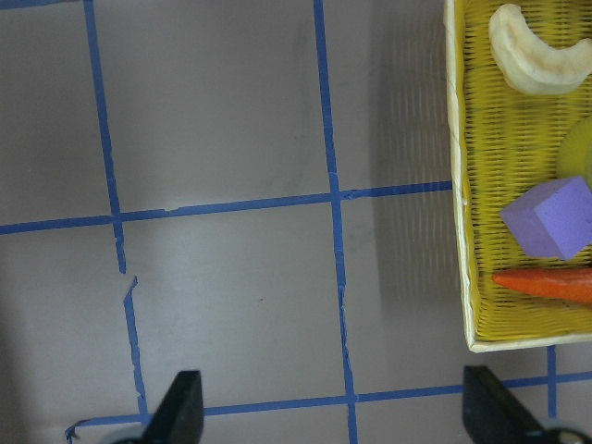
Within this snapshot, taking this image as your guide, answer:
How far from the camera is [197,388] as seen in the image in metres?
0.140

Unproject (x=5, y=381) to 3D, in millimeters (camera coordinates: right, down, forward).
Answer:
(-345, 187, 504)

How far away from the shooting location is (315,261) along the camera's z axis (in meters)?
0.485

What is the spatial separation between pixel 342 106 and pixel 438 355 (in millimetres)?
305

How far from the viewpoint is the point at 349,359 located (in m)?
0.499

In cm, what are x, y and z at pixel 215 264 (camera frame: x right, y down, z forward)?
(-9.2, 4.6, 48.5)

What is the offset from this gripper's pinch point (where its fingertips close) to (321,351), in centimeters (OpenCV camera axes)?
(1.6, 9.1, 33.7)

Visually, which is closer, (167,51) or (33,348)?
(167,51)

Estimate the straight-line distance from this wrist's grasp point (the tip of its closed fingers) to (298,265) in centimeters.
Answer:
32.5

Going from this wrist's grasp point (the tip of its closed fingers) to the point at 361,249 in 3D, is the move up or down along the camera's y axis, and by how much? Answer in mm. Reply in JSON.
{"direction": "up", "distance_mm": 29}

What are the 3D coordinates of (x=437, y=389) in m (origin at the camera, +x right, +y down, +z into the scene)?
(0.165, 0.195, 0.503)

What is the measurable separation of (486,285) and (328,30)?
32.3 cm

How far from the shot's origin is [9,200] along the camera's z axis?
477 millimetres

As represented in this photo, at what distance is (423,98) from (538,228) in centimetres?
17.7

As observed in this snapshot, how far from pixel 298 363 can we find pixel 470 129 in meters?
0.325

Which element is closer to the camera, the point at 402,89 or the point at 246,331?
the point at 402,89

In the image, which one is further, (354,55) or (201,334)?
(201,334)

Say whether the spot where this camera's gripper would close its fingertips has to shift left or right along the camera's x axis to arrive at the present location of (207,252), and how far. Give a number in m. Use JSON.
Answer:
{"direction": "left", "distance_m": 0.113}

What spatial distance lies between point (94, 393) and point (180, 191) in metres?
0.263

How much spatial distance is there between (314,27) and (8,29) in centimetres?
32.5

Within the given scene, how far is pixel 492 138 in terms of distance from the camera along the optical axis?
0.462 metres

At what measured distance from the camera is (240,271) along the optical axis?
486 mm

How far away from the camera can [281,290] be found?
0.489m

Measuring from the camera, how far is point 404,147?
1.540ft

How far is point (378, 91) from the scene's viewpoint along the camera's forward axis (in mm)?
462
